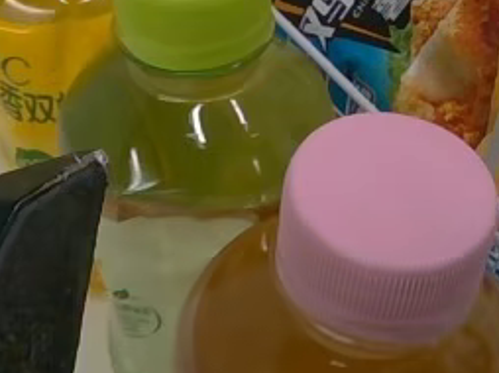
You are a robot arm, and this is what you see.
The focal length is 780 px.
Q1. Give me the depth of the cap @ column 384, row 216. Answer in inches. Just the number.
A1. 3.9

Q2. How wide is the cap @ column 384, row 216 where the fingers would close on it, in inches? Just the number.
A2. 1.1

